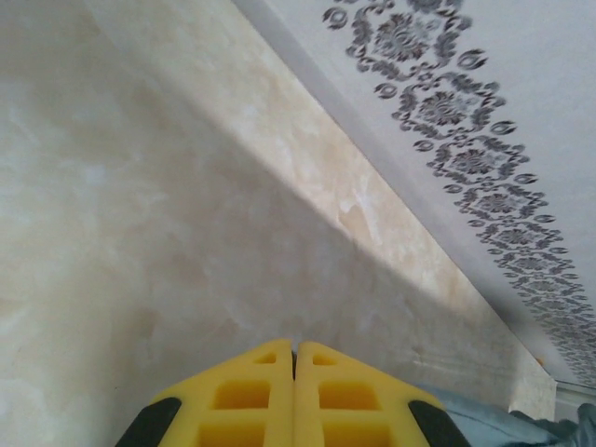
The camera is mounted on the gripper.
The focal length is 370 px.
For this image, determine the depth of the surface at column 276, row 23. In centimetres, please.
Somewhere near 22.2 cm.

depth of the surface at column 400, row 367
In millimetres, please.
324 mm or so.

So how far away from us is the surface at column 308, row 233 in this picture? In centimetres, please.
It's roughly 24.9 cm from the lens.

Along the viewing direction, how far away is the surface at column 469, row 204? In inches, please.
I'd estimate 12.9 in.

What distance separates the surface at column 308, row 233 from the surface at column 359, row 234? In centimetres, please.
Close to 5.8 cm.

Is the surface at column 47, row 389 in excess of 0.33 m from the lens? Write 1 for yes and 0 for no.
0

